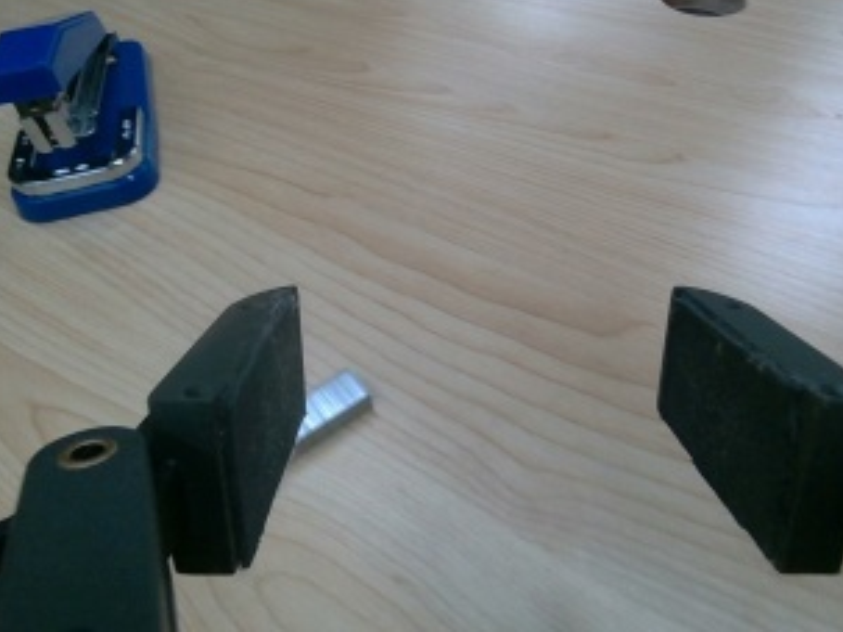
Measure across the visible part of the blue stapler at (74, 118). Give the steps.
Real size ≈ 7.7 cm
Endpoints: (52, 20), (96, 209)
Size in the image = sqrt((96 - 52)^2 + (209 - 20)^2) = 194 px
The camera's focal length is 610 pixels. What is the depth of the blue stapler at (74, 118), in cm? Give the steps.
Distance = focal length * real size / size in the image = 610 * 7.7 / 194 = 24.2 cm
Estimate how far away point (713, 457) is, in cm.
8.6
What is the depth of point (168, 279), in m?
0.23
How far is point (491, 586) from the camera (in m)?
0.15
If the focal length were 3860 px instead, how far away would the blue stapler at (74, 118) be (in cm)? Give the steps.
Distance = focal length * real size / size in the image = 3860 * 7.7 / 194 = 153.2 cm
